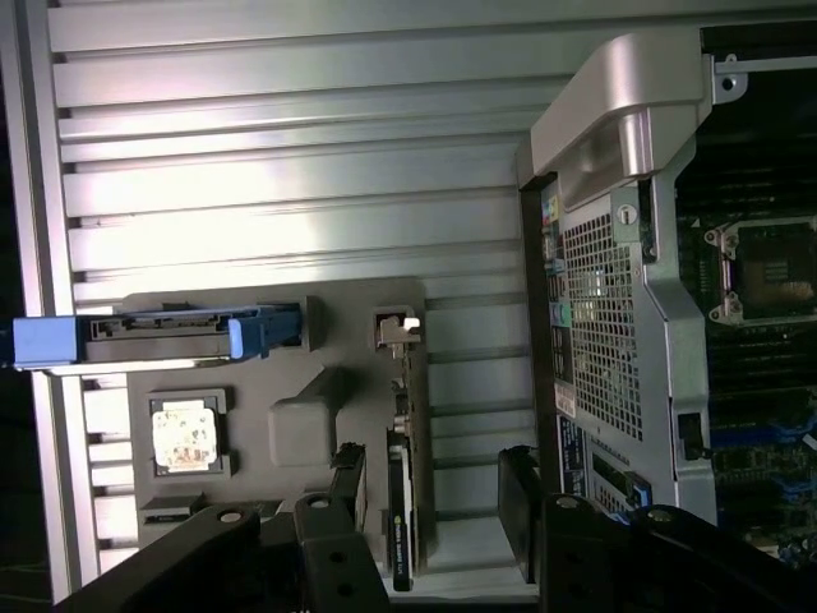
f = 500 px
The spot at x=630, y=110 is 16.2 cm above the table.
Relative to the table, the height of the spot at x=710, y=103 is 16.3 cm.
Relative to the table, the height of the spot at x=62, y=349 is 16.2 cm.
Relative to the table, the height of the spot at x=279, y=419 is 14.6 cm.
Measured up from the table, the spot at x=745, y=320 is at 1.6 cm.
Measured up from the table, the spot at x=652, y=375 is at 15.3 cm.
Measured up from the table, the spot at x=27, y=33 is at 0.0 cm.
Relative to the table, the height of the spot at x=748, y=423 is 1.6 cm.
